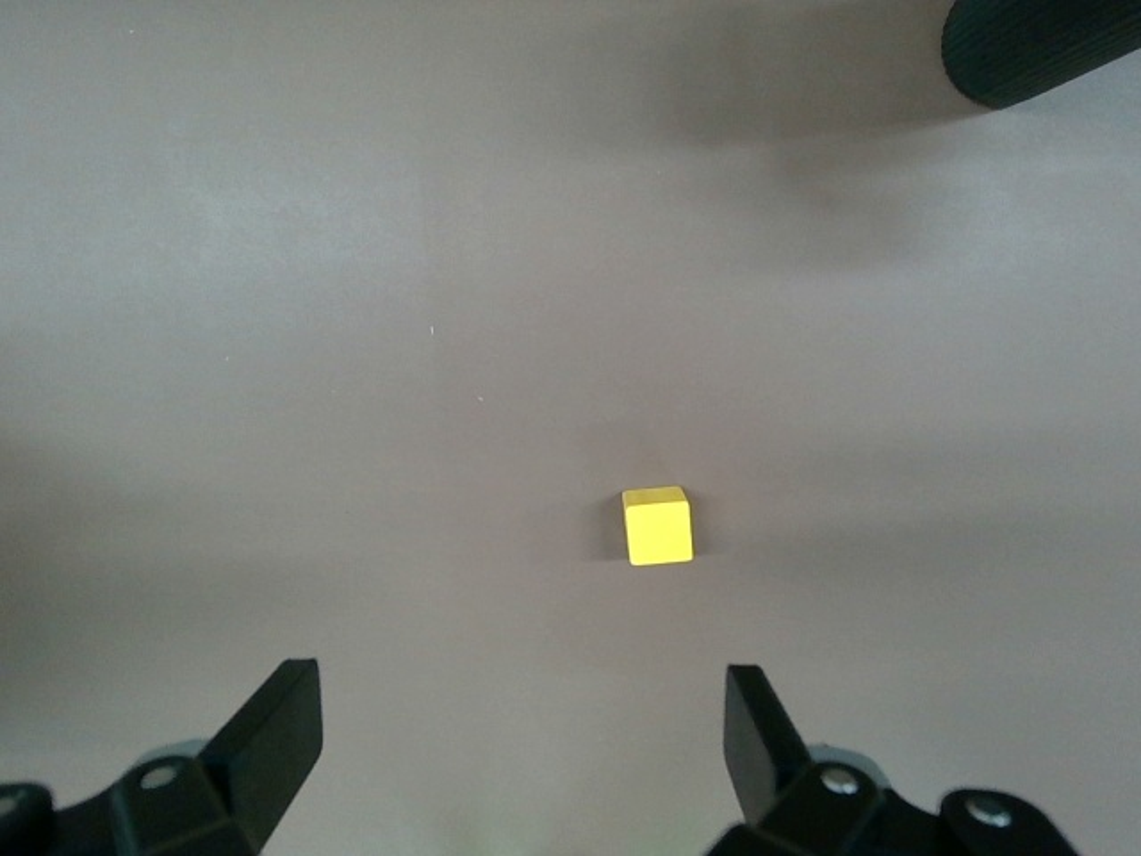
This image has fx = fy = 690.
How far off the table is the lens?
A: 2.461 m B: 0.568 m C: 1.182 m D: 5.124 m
B

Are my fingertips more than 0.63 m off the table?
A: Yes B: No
B

